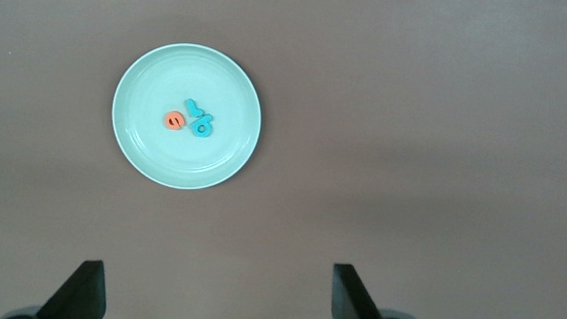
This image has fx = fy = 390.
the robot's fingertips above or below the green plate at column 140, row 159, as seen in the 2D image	below
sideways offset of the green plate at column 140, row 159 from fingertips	0.135 meters to the left
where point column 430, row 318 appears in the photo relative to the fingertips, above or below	below
